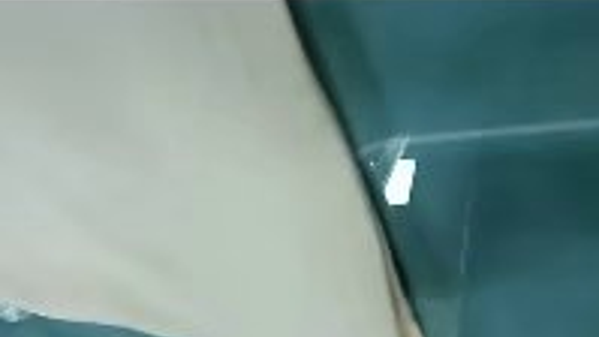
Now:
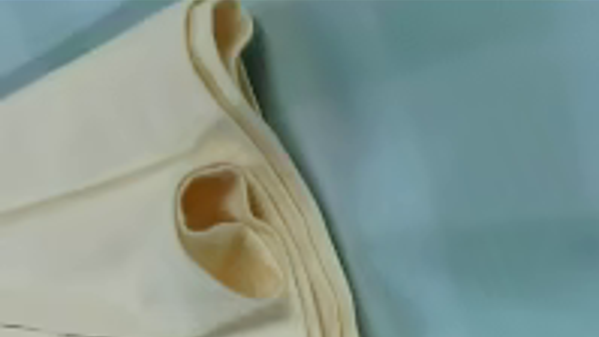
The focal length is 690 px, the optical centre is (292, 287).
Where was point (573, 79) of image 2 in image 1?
out of view
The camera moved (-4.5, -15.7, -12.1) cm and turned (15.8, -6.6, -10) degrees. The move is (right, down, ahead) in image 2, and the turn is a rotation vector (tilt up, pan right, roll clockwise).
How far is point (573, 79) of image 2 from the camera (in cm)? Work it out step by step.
Match in image 1: out of view, so can't triangulate
Estimated depth ≈ 14.9 cm
